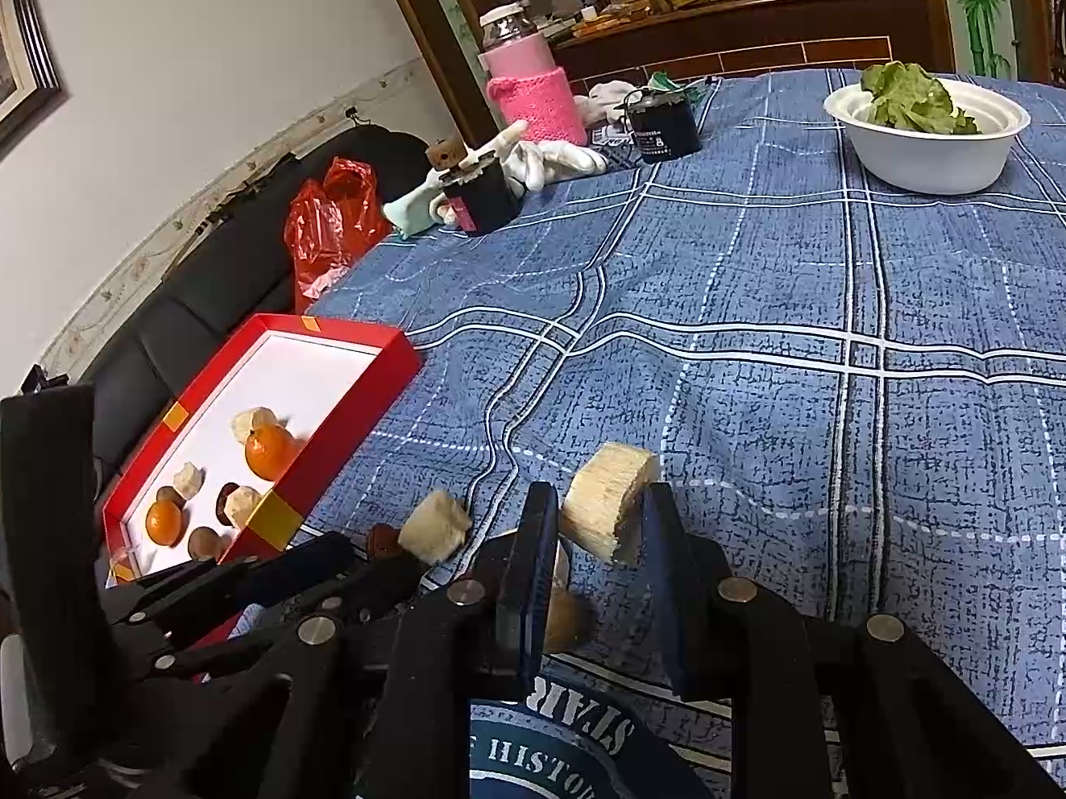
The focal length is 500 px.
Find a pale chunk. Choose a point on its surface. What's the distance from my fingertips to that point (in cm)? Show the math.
Where the fingertips would meet: pixel (600, 506), depth ≈ 12.9 cm
Pale chunk: pixel (611, 509), depth ≈ 11.1 cm
Ahead = object depth − fingertip depth = 11.1 − 12.9 = -1.8 cm
Right of the fingertips ≈ 0.2 cm
Down from the fingertips ≈ -0.4 cm
Straight-line distance = √(ahead² + right² + down²) = √((-1.8)² + 0.2² + (-0.4)²) = 1.9 cm
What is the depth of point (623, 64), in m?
1.079
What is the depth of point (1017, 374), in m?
0.148
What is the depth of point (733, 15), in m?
0.872
